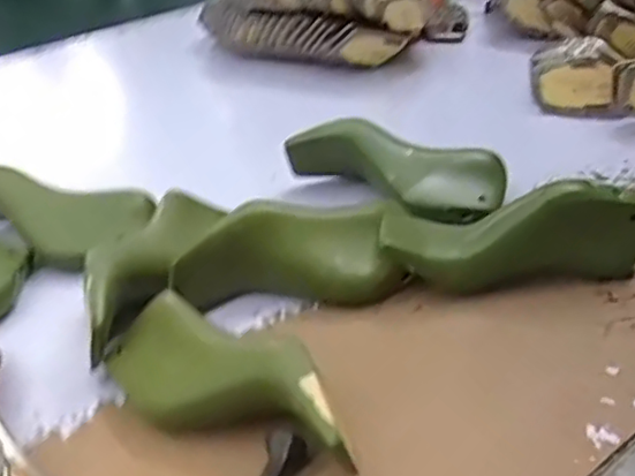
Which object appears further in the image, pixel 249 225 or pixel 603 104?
pixel 603 104

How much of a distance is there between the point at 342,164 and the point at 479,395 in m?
0.31

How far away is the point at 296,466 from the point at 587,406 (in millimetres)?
217

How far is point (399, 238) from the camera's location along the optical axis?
2.096ft

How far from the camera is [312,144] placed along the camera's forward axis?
76.4 cm

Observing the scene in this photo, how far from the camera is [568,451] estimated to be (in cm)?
49.5

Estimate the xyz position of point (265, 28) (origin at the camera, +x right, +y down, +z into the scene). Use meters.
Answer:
(-0.078, -0.320, 1.101)

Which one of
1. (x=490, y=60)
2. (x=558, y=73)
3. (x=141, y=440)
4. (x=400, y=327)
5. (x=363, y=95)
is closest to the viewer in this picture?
(x=141, y=440)

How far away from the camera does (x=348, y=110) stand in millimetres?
1150

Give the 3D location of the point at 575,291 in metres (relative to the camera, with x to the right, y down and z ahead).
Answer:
(0.223, 0.046, 0.608)

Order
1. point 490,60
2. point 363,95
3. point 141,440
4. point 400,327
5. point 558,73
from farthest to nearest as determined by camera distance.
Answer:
point 363,95, point 490,60, point 558,73, point 400,327, point 141,440

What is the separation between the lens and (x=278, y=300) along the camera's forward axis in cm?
64.7

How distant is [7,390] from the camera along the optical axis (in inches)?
23.22

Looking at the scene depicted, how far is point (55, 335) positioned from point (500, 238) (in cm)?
39.9

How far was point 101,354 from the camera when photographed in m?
0.57

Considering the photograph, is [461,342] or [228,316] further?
[228,316]

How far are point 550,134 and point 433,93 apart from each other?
25.8 centimetres

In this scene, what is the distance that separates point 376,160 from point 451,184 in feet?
0.27

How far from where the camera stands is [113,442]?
0.54 m

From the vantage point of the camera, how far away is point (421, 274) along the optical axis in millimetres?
623

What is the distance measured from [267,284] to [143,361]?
0.14 m

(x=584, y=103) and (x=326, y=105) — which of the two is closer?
(x=584, y=103)

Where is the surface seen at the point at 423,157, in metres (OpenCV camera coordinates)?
(0.109, -0.083, 0.734)
